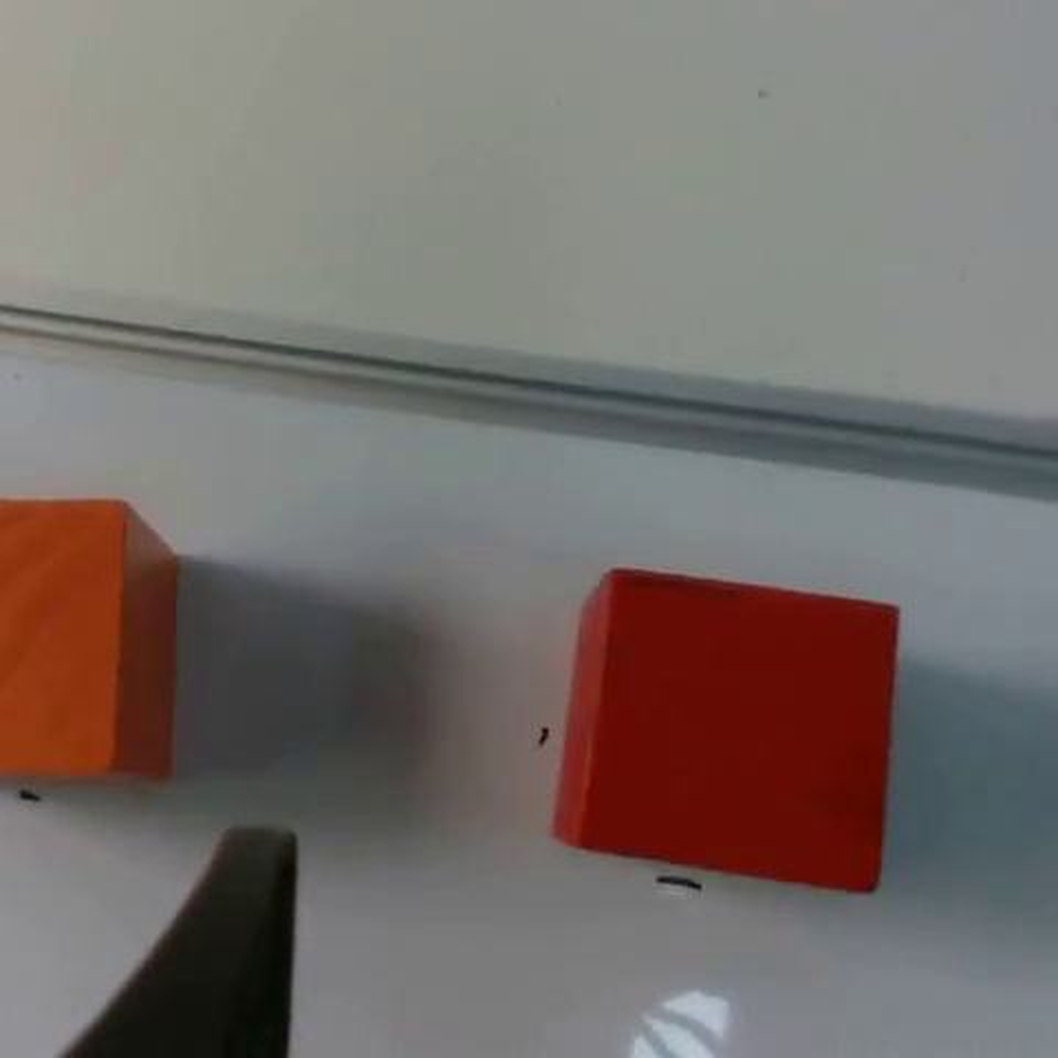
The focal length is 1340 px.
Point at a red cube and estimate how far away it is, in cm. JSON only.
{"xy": [728, 730], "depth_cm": 23.2}
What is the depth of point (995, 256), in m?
0.304
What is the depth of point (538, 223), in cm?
31.5
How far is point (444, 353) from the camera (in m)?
0.307
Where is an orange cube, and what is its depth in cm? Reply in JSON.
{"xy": [12, 640], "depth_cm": 24.4}
